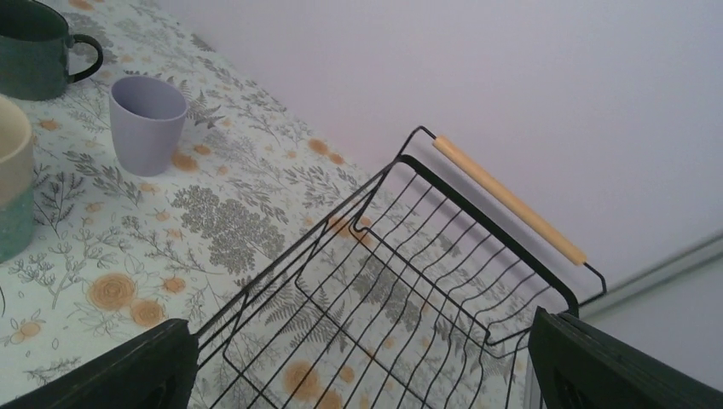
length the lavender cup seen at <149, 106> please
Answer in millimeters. 117 mm
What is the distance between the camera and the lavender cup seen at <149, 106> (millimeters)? 441 mm
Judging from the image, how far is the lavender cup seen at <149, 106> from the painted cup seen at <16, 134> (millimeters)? 164 mm
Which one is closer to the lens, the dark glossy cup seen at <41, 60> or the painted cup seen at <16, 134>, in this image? the painted cup
